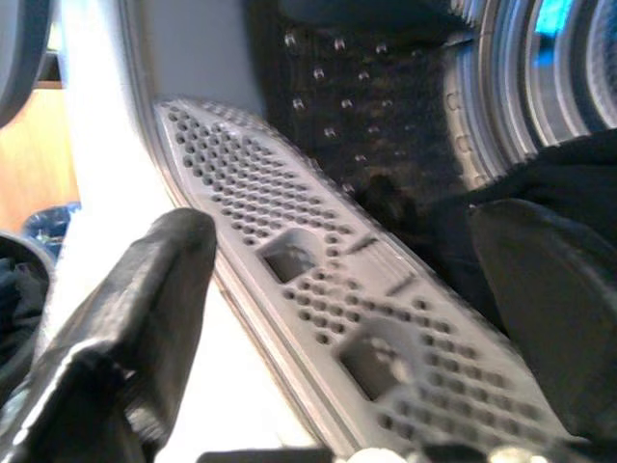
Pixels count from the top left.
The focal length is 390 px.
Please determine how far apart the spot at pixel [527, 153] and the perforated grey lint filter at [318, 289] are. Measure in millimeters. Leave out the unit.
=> 483
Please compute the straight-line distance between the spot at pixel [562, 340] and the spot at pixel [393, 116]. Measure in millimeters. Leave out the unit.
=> 474
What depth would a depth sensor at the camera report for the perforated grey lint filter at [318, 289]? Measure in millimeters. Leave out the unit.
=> 163
